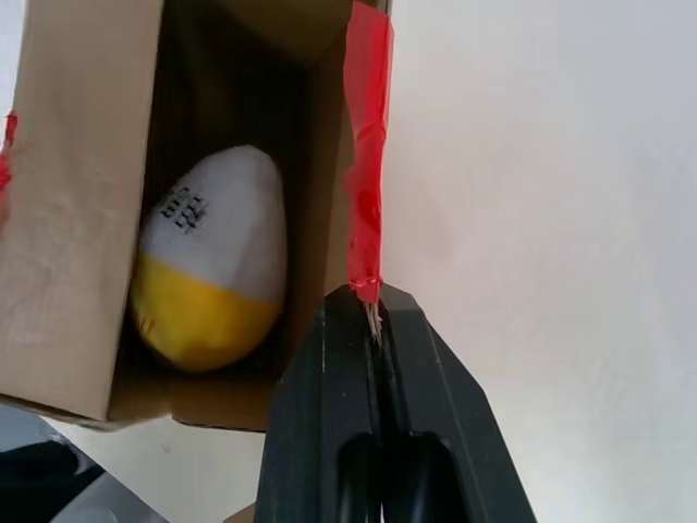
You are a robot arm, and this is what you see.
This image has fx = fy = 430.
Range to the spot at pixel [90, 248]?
Around 10.5 cm.

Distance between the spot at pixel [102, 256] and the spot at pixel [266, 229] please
Estimated: 5.2 cm.

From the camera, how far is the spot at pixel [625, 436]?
Close to 15.5 cm.

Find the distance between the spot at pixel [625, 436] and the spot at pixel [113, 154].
Around 19.1 cm, point to point.

